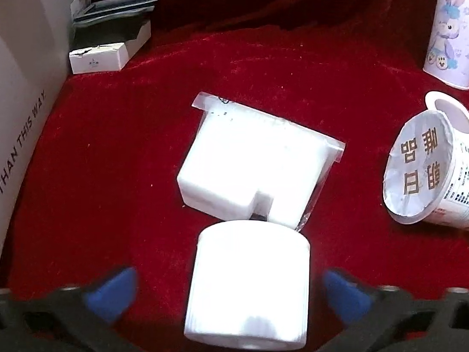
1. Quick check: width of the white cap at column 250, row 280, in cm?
That'd be about 4.4cm.
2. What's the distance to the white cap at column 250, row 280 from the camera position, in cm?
Close to 11.3cm.
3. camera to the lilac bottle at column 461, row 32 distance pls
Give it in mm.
It's 249mm away.
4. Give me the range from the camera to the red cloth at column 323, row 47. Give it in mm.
It's roughly 296mm from the lens.
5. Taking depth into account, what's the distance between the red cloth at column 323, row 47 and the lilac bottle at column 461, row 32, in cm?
Close to 16.4cm.
